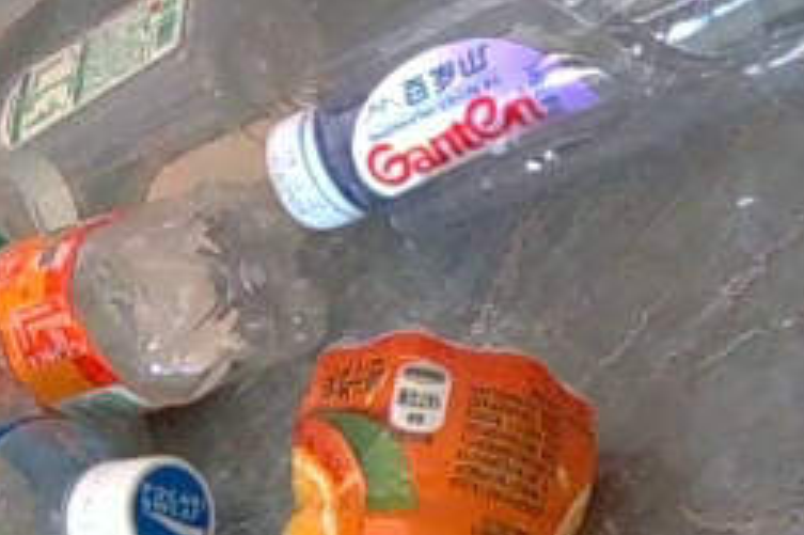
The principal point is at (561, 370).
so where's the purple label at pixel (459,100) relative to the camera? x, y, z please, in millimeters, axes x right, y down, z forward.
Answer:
(-23, -63, 290)
